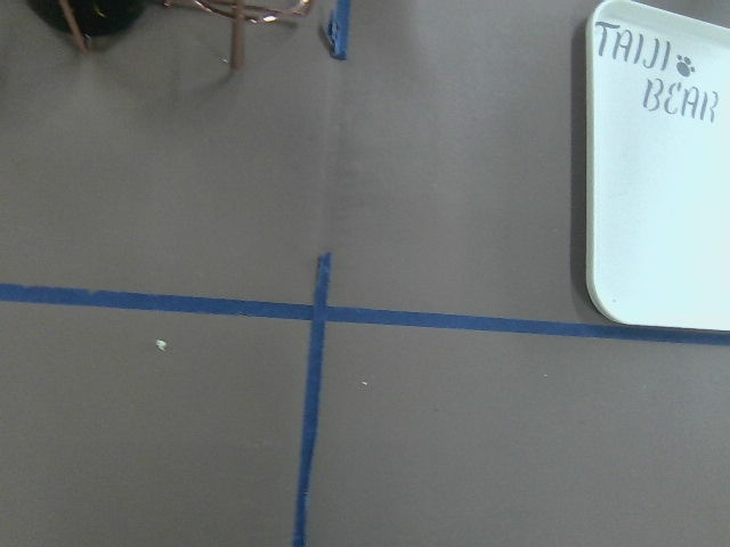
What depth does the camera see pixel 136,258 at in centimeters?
31.2 centimetres from the camera.
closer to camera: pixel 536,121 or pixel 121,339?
That would be pixel 121,339.
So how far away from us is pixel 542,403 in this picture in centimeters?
That's 38.0 centimetres.
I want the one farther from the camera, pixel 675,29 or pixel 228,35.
Farther: pixel 675,29
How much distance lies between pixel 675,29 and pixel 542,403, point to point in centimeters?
Best guess: 34.4 centimetres.
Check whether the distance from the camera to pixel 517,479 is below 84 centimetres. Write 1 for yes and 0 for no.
1
